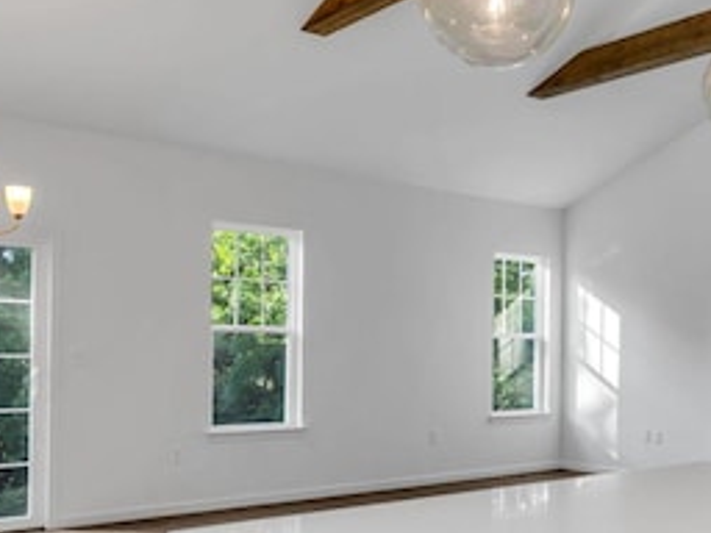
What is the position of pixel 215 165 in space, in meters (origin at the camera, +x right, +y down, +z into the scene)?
(-0.96, -0.71, 6.77)

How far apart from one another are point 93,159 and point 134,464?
2041 mm

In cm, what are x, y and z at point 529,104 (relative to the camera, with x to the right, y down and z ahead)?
(133, -122, 684)

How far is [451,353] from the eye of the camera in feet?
25.6

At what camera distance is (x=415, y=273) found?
765 cm

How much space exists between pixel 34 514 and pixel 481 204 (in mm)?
4332

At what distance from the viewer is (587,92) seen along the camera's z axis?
6853mm

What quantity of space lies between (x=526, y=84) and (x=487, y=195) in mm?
1581

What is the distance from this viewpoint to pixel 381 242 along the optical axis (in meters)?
7.49

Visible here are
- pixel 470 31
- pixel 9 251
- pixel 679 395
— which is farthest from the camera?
pixel 679 395

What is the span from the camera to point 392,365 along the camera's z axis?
749cm

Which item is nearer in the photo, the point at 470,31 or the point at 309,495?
the point at 470,31

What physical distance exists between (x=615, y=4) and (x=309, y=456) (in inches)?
156

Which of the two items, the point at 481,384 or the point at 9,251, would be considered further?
the point at 481,384

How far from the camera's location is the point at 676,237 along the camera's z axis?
7.59 meters

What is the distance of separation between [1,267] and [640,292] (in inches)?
200

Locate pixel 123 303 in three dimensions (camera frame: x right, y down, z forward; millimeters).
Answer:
(-1507, 268, 6344)

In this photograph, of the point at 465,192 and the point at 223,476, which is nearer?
the point at 223,476

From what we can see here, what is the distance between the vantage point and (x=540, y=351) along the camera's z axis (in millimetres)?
8562

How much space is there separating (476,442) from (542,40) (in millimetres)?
6298

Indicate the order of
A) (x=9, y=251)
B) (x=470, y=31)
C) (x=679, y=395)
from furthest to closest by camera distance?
(x=679, y=395) > (x=9, y=251) > (x=470, y=31)

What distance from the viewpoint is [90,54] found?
5.50 m

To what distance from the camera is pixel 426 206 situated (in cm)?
777
